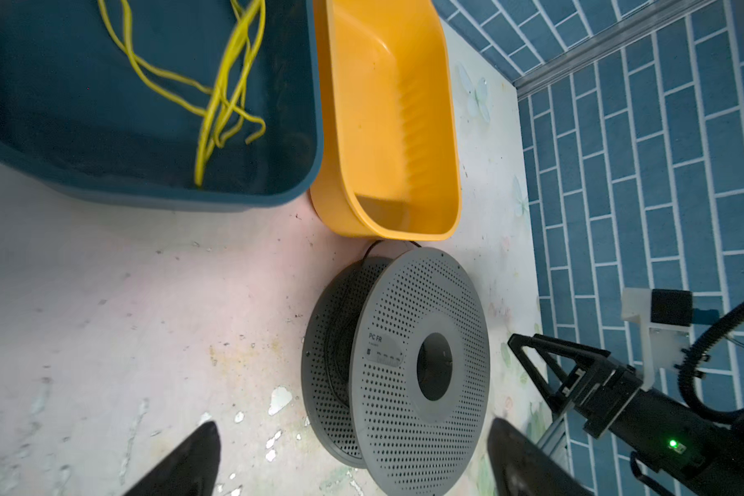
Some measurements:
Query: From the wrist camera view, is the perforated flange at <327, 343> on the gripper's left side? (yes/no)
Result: yes
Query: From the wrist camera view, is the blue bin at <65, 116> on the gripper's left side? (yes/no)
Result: yes
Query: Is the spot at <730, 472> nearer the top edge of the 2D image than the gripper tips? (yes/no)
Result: No.
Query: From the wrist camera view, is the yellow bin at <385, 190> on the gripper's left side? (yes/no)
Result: no
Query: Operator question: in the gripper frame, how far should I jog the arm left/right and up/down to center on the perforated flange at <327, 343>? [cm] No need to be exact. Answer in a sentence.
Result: It's 2 cm to the left and 8 cm down in the gripper's frame.
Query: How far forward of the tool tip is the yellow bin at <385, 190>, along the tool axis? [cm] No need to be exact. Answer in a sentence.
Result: To be level with the yellow bin at <385, 190>, the gripper must still advance 26 cm.
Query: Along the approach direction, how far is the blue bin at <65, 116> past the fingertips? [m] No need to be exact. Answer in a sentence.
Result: Looking down the gripper's axis, the fingertips are behind the blue bin at <65, 116> by 0.11 m.
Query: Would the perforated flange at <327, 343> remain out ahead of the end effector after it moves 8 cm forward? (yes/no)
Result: yes
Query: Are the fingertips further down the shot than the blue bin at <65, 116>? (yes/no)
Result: Yes.
